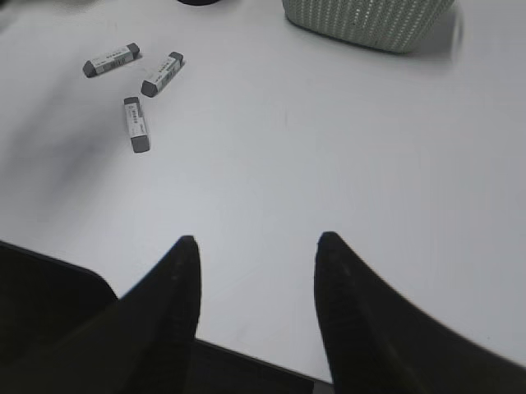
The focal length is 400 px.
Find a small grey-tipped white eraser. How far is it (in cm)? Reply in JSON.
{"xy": [113, 59], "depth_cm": 42.7}
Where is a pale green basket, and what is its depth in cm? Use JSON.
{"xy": [388, 25], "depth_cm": 43.7}
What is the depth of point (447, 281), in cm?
33.3
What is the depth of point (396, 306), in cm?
8.0
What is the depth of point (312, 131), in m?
0.41
